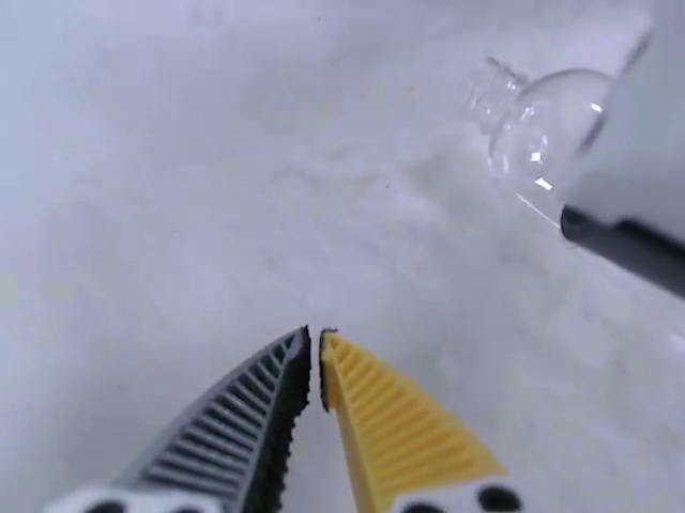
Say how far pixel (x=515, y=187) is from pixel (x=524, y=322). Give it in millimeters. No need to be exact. Roughly 46 millimeters in a straight line.
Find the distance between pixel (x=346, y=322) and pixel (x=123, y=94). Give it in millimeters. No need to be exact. Just about 135 millimeters.
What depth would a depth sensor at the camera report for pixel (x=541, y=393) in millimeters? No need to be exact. I'd estimate 147 millimeters.
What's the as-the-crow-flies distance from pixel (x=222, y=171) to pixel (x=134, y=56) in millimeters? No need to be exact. About 72 millimeters.
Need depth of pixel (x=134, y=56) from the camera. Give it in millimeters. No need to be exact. Estimated at 207 millimeters.
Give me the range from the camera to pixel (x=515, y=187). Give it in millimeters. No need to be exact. 166 millimeters.
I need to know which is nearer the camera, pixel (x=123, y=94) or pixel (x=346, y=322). Pixel (x=346, y=322) sits closer.
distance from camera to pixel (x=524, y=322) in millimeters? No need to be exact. Somewhere near 153 millimeters.
